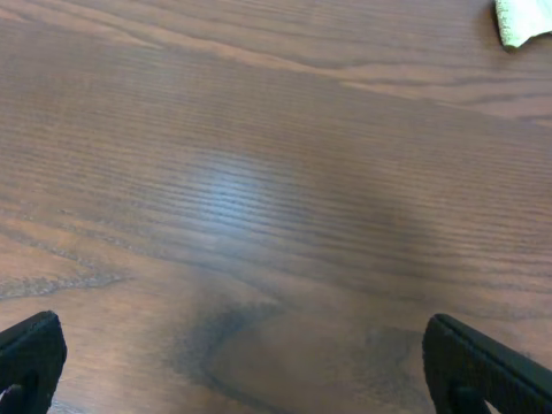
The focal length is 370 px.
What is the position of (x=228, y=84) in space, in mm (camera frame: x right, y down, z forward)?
(-35, -89, 269)

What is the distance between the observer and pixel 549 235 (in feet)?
0.84

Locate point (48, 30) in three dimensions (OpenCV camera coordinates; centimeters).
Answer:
(-17.1, -13.4, 26.3)

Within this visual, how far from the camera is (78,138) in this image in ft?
0.72

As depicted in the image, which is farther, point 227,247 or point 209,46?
point 209,46

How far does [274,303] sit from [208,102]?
144mm

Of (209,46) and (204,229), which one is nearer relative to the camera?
(204,229)

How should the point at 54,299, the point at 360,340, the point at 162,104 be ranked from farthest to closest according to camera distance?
the point at 162,104
the point at 360,340
the point at 54,299

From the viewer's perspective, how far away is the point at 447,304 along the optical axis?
0.706 feet

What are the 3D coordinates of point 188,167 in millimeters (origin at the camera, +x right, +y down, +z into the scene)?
(-54, -24, 226)

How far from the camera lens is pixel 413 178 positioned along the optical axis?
0.842 feet

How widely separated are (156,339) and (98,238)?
6.3cm

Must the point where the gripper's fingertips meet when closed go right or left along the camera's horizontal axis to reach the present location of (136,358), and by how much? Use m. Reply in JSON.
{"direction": "left", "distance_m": 0.055}

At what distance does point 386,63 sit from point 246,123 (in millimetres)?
141

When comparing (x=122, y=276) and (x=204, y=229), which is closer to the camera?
(x=122, y=276)

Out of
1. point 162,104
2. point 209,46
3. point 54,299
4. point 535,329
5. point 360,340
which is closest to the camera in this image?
point 54,299

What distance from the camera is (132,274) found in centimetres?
18.7

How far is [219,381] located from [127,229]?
9.2 centimetres

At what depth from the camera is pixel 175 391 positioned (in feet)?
0.54

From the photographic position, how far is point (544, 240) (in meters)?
0.25

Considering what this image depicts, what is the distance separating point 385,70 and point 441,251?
158 millimetres

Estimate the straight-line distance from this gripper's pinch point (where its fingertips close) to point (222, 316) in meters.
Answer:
0.10

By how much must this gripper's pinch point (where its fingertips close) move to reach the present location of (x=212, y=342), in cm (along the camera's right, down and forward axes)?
(-2.1, 3.1, 8.4)

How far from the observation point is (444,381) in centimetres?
9.0

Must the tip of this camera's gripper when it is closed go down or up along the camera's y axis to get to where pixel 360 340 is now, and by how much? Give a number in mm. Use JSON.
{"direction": "down", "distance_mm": 34}

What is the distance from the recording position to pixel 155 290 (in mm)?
185

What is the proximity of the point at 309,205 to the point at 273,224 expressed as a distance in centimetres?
2.8
